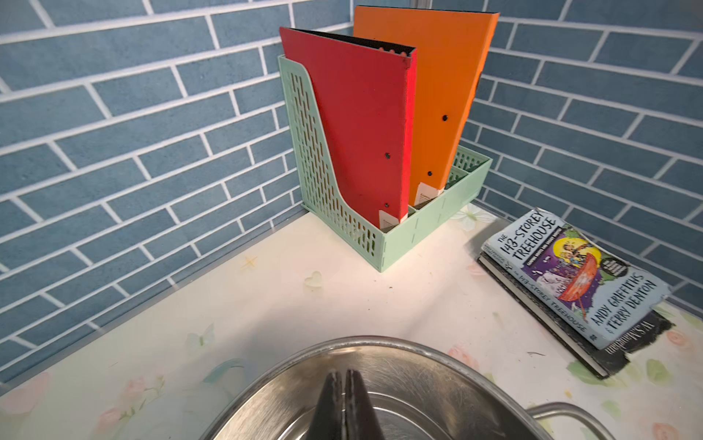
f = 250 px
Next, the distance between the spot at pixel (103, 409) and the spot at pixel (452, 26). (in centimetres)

66 cm.

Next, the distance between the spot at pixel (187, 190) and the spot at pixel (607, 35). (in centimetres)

66 cm.

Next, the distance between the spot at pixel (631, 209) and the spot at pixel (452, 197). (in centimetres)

28 cm.

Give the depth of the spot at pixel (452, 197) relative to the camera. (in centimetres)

48 cm.

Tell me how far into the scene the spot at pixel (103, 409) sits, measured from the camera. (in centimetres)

32 cm.

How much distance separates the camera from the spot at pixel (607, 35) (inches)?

14 in.

